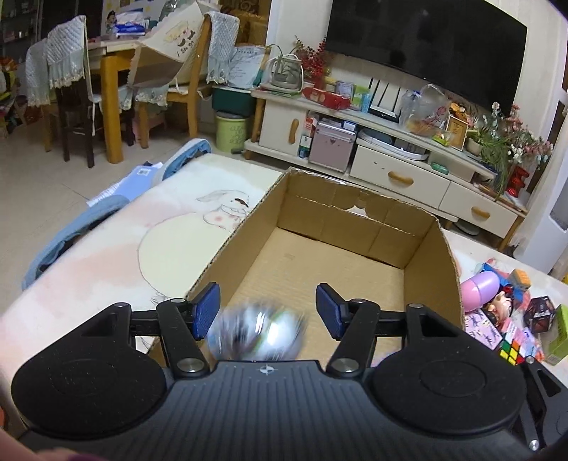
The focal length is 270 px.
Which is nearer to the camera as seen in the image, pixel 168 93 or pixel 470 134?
pixel 470 134

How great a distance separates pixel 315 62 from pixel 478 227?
1296 millimetres

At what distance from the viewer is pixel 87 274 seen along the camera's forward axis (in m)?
0.261

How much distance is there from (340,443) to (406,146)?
1338 millimetres

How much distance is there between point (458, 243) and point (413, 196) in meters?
0.856

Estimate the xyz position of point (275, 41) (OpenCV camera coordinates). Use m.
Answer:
(0.028, -1.103, 1.303)

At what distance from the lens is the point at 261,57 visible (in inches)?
50.24

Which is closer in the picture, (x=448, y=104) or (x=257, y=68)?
(x=448, y=104)

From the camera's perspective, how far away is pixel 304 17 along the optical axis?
1151 mm

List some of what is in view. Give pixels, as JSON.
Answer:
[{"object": "silver panda toy", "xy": [256, 332]}, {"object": "cardboard box", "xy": [430, 280]}]

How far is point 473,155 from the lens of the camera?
1025 millimetres

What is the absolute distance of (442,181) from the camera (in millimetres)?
1052

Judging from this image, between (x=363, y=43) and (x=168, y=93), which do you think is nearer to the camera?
(x=363, y=43)

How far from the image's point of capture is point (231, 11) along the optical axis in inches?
50.42

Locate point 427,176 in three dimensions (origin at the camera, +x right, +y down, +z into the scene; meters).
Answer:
(0.747, -0.233, 1.079)

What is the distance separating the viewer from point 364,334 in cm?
7.3

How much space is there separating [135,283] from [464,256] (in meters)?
0.513

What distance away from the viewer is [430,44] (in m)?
0.925
